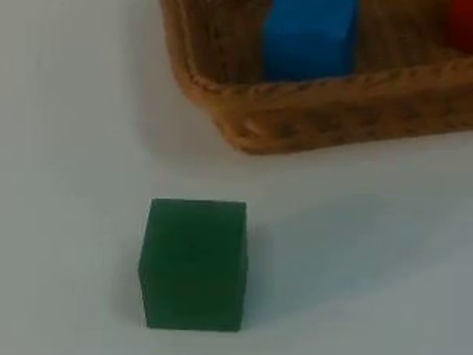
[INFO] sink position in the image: Not in frame
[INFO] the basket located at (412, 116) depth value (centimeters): 57
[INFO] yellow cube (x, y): No yellow cube in view
